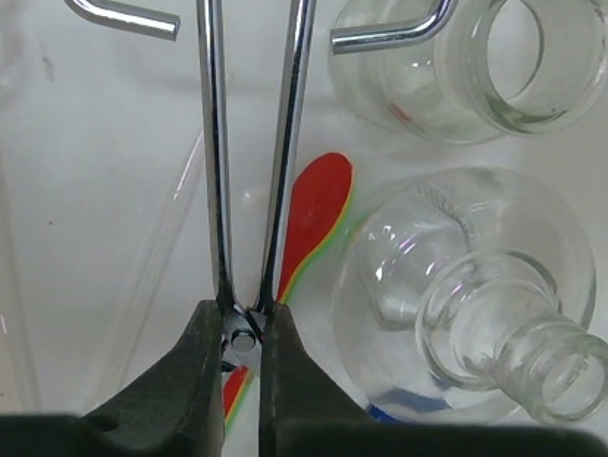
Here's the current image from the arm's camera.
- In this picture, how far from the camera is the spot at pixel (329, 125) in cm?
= 18.9
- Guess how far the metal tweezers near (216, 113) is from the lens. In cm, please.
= 11.4
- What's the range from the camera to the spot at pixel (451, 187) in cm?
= 15.6
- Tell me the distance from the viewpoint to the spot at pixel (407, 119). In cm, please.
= 15.1
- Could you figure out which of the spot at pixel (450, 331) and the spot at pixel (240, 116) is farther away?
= spot at pixel (240, 116)
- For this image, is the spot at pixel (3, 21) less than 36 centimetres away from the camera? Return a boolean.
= true
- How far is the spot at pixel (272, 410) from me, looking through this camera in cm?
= 7.8
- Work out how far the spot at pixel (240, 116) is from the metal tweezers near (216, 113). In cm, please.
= 7.0
